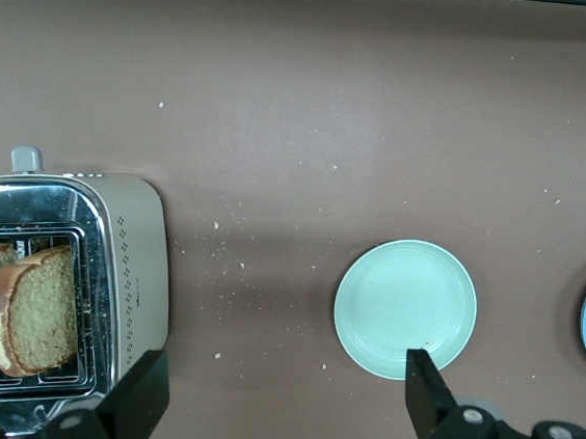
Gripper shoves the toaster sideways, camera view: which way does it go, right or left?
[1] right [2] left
2
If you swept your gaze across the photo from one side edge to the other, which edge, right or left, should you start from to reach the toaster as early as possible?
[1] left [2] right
1
